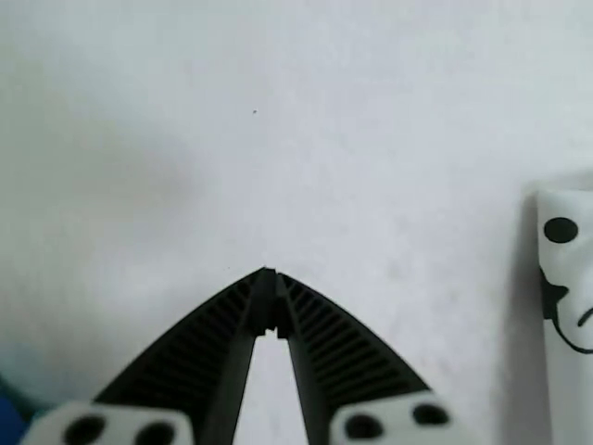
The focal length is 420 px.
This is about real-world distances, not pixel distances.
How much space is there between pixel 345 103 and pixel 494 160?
0.063 m

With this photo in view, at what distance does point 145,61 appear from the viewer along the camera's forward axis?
0.159m

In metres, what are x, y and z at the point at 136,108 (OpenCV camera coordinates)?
(-0.062, -0.044, 0.163)

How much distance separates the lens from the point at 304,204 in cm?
17.0

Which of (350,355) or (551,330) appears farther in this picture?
(551,330)

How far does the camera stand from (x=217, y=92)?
0.529ft

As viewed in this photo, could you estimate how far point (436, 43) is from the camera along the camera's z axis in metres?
0.155

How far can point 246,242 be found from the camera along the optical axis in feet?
0.572

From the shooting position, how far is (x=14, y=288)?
18.0cm

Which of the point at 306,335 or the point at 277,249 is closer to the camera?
the point at 306,335

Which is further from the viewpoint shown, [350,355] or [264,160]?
[264,160]

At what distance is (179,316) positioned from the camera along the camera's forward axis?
183 mm

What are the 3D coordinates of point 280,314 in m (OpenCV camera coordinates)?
(-0.005, 0.026, 0.120)

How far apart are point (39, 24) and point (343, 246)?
14.5 centimetres

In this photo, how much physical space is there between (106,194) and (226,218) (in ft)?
0.163

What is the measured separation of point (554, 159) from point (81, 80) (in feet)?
0.609

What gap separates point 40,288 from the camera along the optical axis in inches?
7.09

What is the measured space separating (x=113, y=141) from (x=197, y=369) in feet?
0.368

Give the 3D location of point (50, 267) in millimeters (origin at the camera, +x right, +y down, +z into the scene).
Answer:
(-104, 19, 178)

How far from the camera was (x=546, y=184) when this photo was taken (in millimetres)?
166

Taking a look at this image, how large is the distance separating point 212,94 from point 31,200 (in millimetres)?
87
